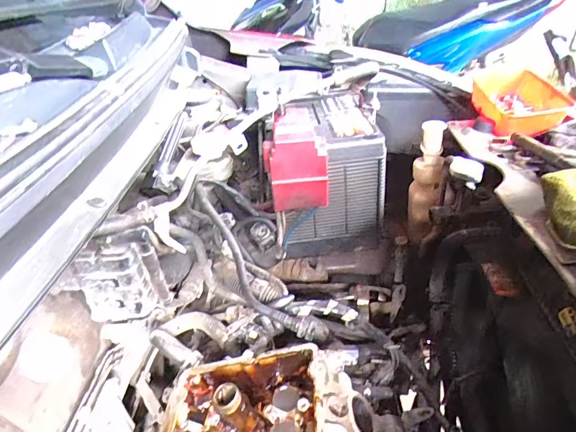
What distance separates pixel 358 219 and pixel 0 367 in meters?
0.49

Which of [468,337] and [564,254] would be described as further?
[468,337]

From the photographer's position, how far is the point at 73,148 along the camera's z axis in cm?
29.4

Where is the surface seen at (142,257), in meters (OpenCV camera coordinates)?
(-0.180, 0.051, 0.503)

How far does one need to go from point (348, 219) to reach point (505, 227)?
0.23 m

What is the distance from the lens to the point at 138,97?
1.362 feet

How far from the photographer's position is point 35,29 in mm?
543

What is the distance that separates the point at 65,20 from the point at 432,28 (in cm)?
181.5

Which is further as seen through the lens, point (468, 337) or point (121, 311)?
point (468, 337)

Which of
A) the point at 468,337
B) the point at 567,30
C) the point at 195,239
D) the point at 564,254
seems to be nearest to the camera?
the point at 564,254

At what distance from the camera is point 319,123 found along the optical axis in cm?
63.5

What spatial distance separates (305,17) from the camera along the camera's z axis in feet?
6.07

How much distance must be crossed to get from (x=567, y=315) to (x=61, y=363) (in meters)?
0.59

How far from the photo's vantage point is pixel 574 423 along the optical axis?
413 millimetres

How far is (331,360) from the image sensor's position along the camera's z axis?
45.0 centimetres

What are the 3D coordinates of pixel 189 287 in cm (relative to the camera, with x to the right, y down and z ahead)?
(-18.1, 13.1, 75.0)

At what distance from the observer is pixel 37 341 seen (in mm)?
494

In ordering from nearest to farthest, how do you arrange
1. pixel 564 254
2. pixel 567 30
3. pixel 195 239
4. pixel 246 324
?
pixel 564 254, pixel 246 324, pixel 195 239, pixel 567 30

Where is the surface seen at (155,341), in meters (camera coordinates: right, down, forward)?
(-0.184, 0.173, 0.562)

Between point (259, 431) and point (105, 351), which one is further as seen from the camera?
point (105, 351)

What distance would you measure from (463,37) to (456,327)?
1.71 m

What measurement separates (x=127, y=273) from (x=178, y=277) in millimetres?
268

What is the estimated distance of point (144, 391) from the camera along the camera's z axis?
0.70 m
